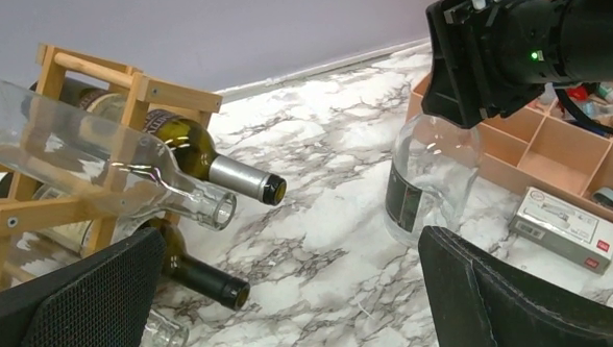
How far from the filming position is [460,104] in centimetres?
35.2

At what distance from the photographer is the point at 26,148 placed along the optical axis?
365mm

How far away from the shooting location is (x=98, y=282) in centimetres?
10.3

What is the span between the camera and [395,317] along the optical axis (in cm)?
48.9

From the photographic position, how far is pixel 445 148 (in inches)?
17.57

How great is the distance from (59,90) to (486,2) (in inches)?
15.20

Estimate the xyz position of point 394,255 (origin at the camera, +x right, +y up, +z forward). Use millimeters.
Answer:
(106, -99, 540)

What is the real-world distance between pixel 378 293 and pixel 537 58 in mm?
311

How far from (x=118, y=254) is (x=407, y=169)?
38.9 cm

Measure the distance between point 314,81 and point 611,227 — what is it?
0.477 metres

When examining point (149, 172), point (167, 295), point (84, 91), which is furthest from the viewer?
point (167, 295)

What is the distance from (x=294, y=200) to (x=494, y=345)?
0.509 metres

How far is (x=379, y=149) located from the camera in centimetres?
65.7

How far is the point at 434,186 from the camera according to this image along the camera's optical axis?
0.463 metres

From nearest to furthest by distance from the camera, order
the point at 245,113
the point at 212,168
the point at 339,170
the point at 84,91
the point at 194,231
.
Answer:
the point at 212,168, the point at 84,91, the point at 194,231, the point at 339,170, the point at 245,113

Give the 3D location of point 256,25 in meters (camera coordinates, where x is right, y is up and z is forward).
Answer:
(-0.077, 0.230, 0.703)

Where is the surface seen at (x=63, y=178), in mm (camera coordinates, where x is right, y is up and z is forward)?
(-190, -4, 352)

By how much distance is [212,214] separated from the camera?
0.310m

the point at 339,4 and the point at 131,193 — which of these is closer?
the point at 131,193

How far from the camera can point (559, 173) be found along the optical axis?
59.0cm

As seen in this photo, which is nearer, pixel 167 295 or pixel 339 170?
pixel 167 295

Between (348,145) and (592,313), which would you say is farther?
(348,145)

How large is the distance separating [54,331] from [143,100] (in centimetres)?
32.4
